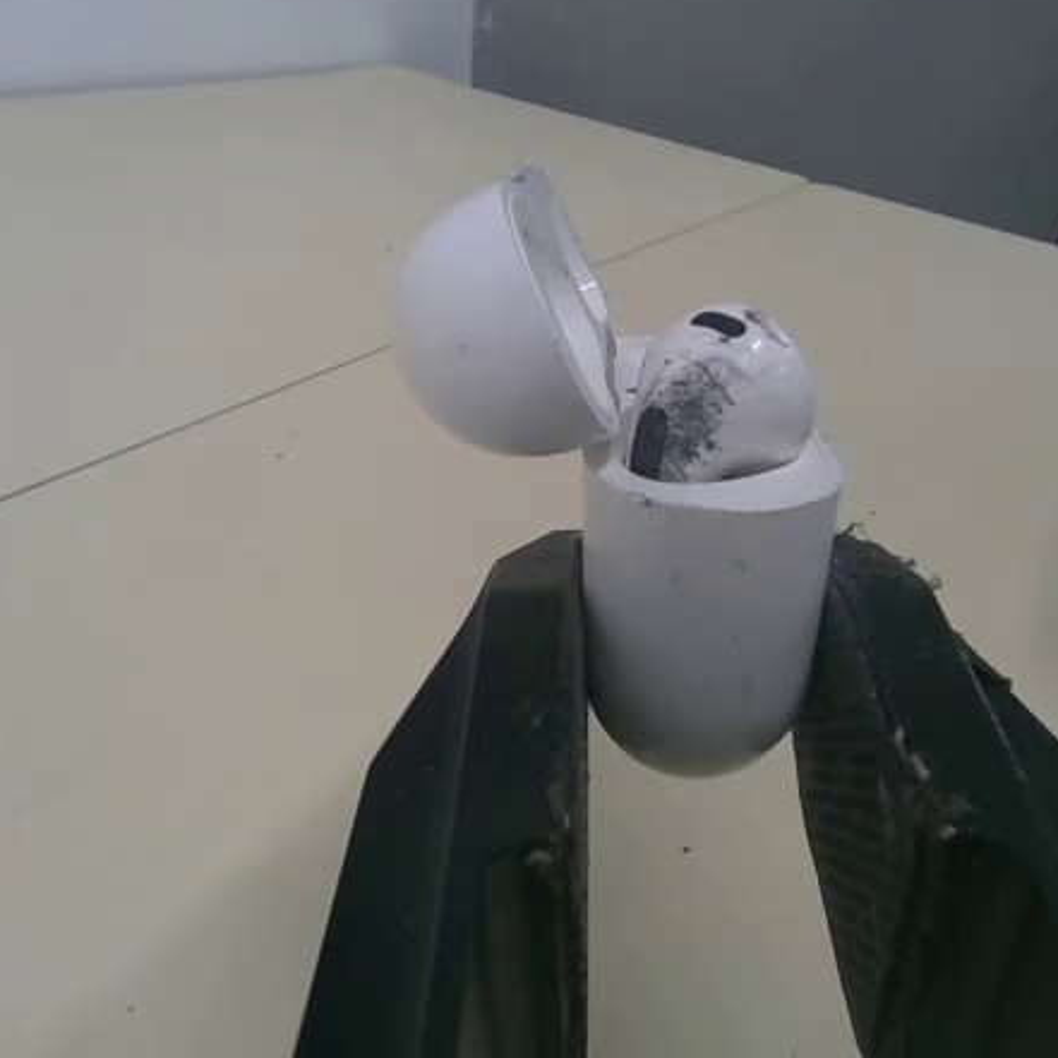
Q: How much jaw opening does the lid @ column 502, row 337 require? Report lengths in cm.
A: 1.6 cm
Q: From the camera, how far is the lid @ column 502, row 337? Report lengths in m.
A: 0.067 m
